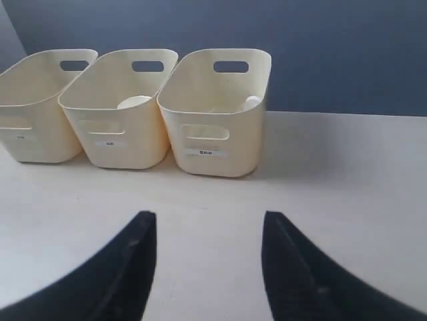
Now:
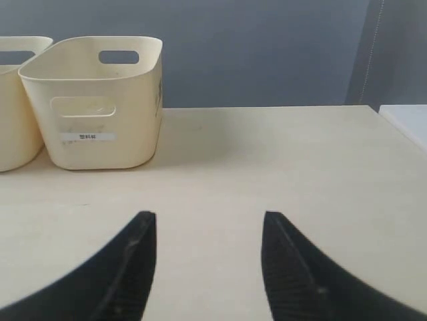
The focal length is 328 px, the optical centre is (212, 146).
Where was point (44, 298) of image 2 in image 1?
on the gripper
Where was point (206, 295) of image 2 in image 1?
hidden
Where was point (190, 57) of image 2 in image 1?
[297, 49]
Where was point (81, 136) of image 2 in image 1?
[200, 152]
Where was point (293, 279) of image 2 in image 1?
on the gripper
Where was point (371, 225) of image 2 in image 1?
out of view
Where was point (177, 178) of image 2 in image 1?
[276, 192]
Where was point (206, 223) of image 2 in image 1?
hidden
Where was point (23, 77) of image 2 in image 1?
[161, 107]
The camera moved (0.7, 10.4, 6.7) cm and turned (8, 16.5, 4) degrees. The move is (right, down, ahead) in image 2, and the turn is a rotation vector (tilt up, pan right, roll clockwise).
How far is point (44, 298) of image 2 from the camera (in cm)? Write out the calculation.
Same point in image 1: it moves with the camera, so can't triangulate
Depth by eye ≈ 6.5 cm
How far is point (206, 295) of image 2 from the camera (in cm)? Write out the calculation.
Same point in image 1: hidden, so can't triangulate
Depth by eye ≈ 30.8 cm
